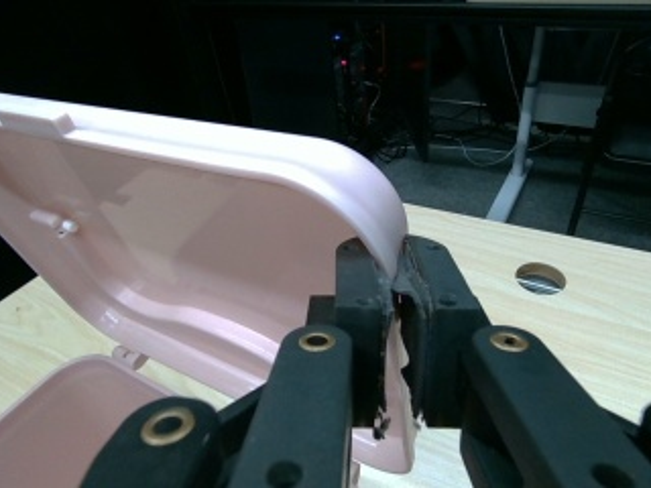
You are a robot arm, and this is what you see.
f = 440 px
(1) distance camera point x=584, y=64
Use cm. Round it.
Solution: 157 centimeters
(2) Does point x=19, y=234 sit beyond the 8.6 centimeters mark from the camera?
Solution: yes
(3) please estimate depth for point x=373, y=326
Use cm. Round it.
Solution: 8 centimeters
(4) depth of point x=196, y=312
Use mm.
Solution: 214 millimeters
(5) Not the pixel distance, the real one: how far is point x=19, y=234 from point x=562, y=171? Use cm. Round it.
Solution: 190 centimeters
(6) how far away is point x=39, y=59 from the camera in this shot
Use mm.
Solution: 1147 millimeters
